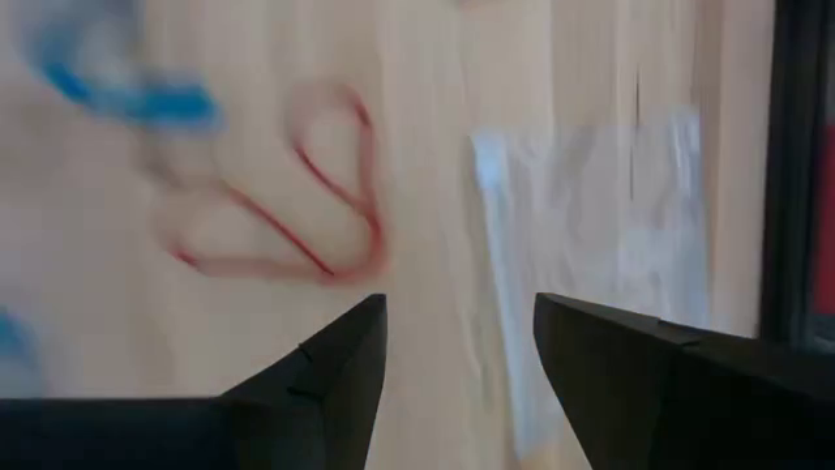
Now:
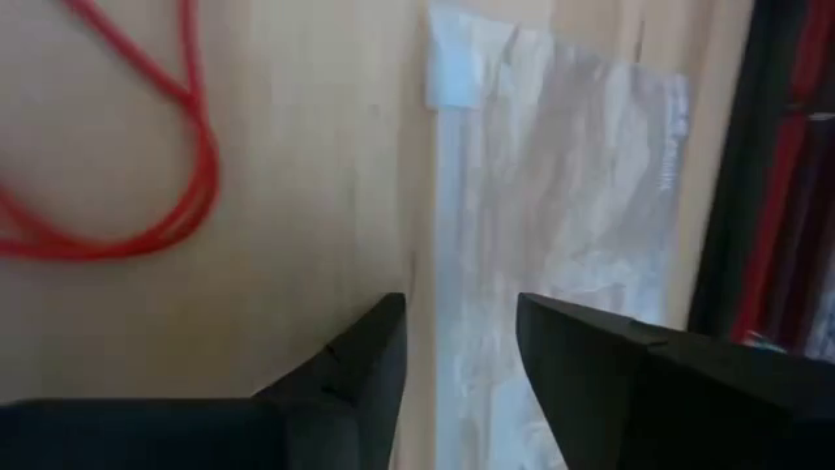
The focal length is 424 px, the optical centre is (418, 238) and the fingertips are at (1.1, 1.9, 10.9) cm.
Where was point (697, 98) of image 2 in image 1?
[718, 115]
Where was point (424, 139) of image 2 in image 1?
[480, 201]
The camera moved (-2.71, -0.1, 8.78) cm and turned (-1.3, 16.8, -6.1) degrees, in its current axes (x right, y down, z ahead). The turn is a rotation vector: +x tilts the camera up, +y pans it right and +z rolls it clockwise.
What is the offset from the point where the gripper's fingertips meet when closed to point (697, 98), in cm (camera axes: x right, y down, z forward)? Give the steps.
Same point in image 1: (718, 115)
Lens distortion: small
With the camera's turn undone = (718, 115) rotated by (1.3, -16.8, 6.1) degrees = (571, 145)
Disparity in x = 571 - 697 = -126 px
Pixels from centre = 571 - 418 = 153 px
Depth = (focal length × move right - pixels from centre × move ahead) / disparity = (424 × (-2.71) - 153 × 8.78) / (-126) = (-1149.04 - 1343.34) / (-126) = -2492.38 / (-126) = 19.8 cm
Right of the camera ≈ 13.2 cm
Down from the camera ≈ -6.6 cm
Offset = (right, down, depth) - fingertips = (13.2, -6.6, 19.8) - (1.1, 1.9, 10.9) = (12.1, -8.5, 8.9) cm
Between the fingers? no
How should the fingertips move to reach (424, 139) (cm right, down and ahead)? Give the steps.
Same point in image 1: (480, 201)
Lens distortion: small
With the camera's turn undone = (480, 201) rotated by (1.3, -16.8, 6.1) degrees = (359, 191)
Disparity in x = 359 - 424 = -65 px
Pixels from centre = 359 - 418 = -59 px
Depth = (focal length × move right - pixels from centre × move ahead) / disparity = (424 × (-2.71) - (-59) × 8.78) / (-65) = (-1149.04 - (-518.02)) / (-65) = -631.02 / (-65) = 9.7 cm
Right of the camera = (x - centre x) × depth / focal length = (424 - 418) × 9.7 / 424 = 0.1 cm
Down from the camera = (y - centre y) × depth / focal length = (139 - 238) × 9.7 / 424 = -2.3 cm
Offset = (right, down, depth) - fingertips = (0.1, -2.3, 9.7) - (1.1, 1.9, 10.9) = (-1.0, -4.2, -1.2) cm
Between the fingers? no
